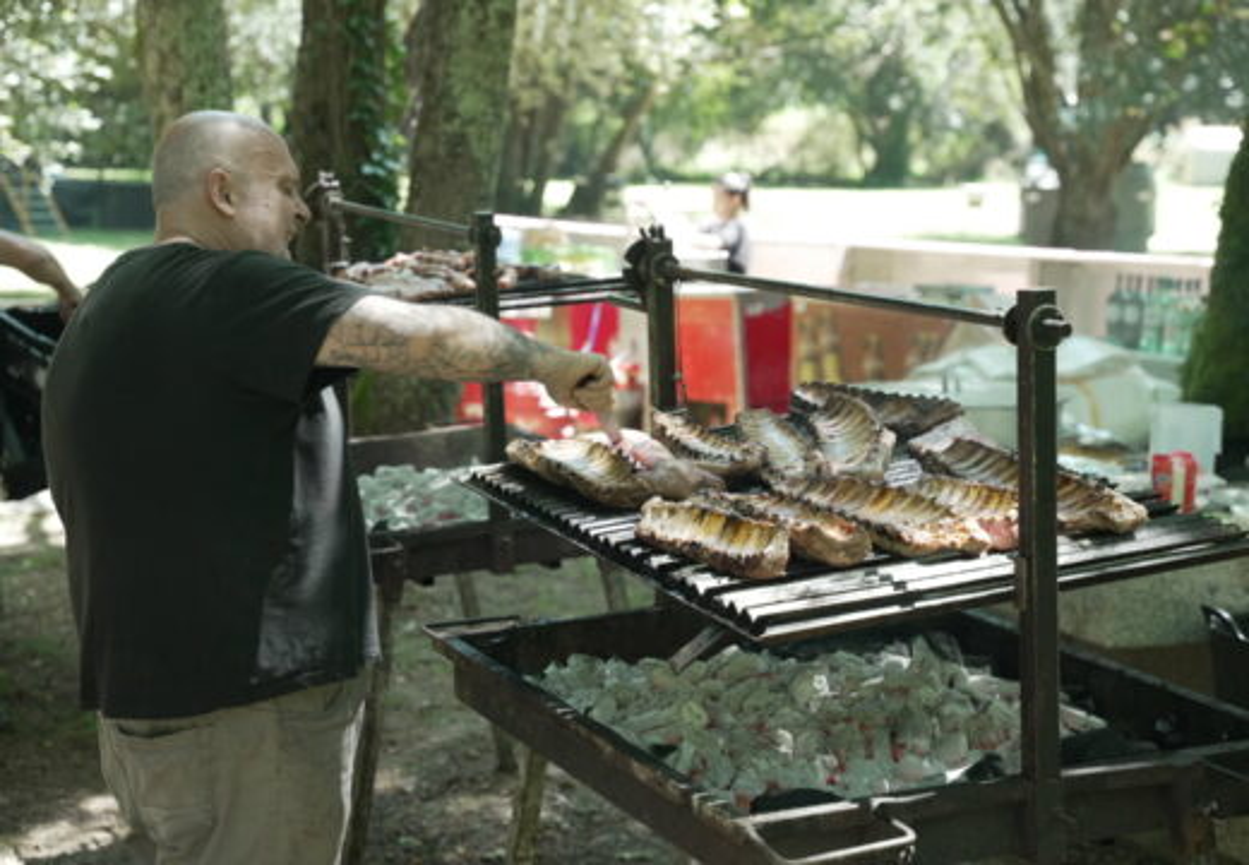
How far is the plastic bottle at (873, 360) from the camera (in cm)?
1077.3
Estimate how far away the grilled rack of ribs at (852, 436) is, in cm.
393.4
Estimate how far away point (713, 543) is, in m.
3.184
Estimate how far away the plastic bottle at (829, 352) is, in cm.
1093.0
